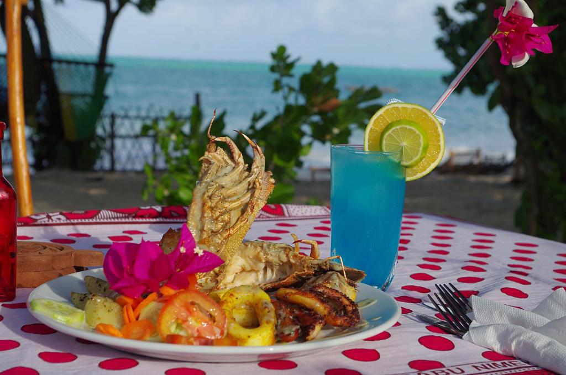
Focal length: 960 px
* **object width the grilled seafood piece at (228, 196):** 5.8cm
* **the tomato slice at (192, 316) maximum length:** 4.8cm
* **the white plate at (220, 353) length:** 25.5cm
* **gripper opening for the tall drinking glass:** 6.8cm
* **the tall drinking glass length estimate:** 13.4cm
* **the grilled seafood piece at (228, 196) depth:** 78.5cm
